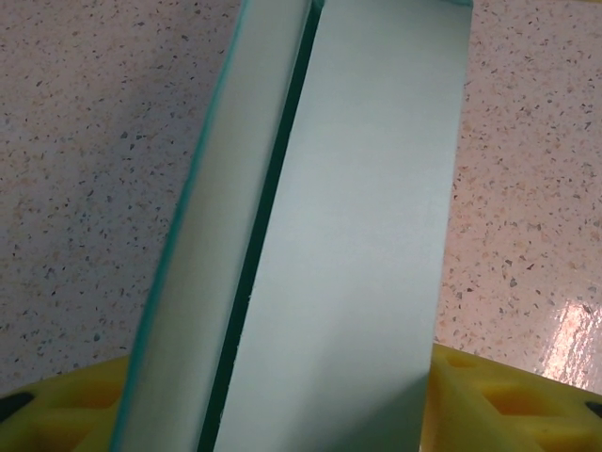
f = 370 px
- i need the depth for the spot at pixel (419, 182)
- From the look of it, the spot at pixel (419, 182) is 3.2 inches from the camera.
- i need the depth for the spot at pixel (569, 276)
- From the look of it, the spot at pixel (569, 276) is 6.8 inches from the camera.
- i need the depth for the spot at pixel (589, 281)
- From the look of it, the spot at pixel (589, 281) is 6.8 inches from the camera.
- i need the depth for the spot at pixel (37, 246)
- From the look of it, the spot at pixel (37, 246) is 7.6 inches from the camera.
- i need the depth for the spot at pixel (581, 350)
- From the look of it, the spot at pixel (581, 350) is 6.5 inches from the camera.
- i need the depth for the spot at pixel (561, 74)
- From the look of it, the spot at pixel (561, 74) is 7.9 inches from the camera.
